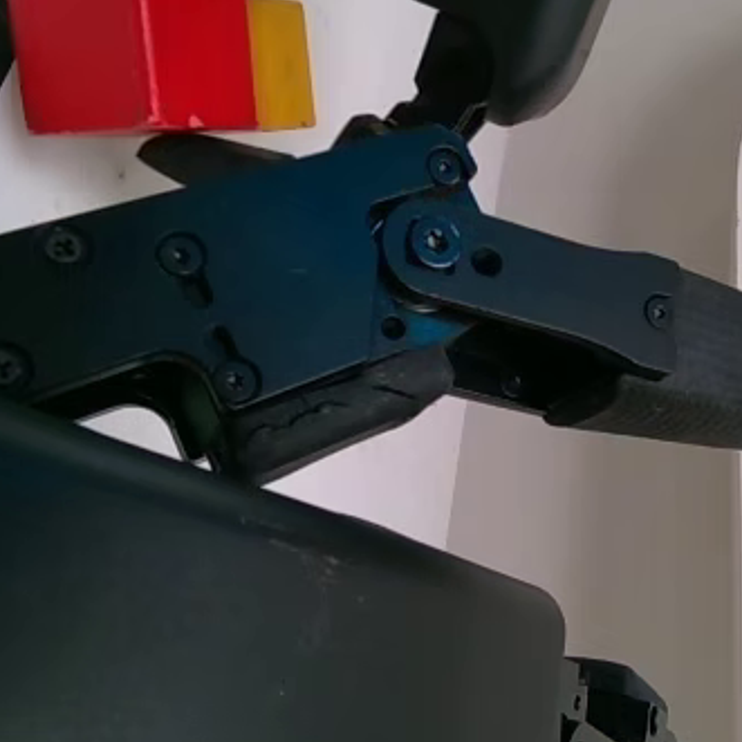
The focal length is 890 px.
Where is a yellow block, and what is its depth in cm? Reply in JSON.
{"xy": [276, 19], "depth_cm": 30.8}
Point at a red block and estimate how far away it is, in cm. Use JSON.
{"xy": [126, 19], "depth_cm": 23.9}
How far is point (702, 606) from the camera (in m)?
0.619
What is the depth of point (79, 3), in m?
0.241
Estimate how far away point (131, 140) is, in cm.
32.3
